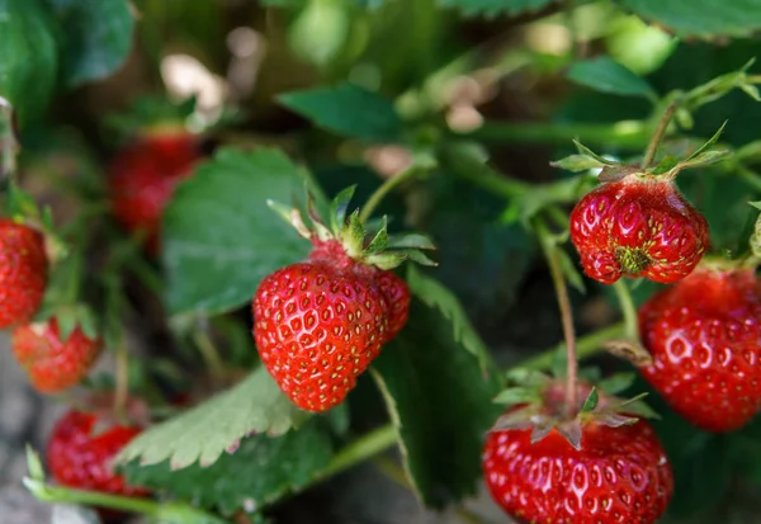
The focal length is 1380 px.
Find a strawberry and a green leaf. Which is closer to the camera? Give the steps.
Strawberry: at (331, 308), depth ≈ 27.2 cm
Green leaf: at (436, 406), depth ≈ 31.8 cm
Compare the depths: 27.2 < 31.8
Answer: strawberry
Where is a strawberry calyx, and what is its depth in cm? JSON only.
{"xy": [646, 171], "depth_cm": 26.3}
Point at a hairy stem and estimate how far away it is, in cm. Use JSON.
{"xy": [390, 430], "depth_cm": 32.6}
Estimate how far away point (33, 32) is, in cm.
33.2
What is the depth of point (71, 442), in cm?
34.1
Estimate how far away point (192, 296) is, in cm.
35.1
